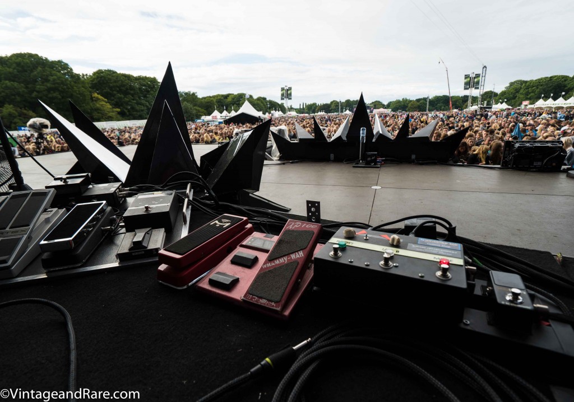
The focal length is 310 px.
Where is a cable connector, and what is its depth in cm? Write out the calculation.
Position in the image: (278, 360)
Opposite edges: (251, 375), (310, 340)
Size in pixels = √((310 − 251)² + (375 − 340)²) = 69 px
Physical size ≈ 8.0 cm
Distance from the camera = focal length × physical size ÷ size in pixels = 310 × 8.0 ÷ 69 = 35.9 cm
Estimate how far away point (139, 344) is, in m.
0.40
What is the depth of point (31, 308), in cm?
47.4
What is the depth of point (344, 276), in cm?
40.1
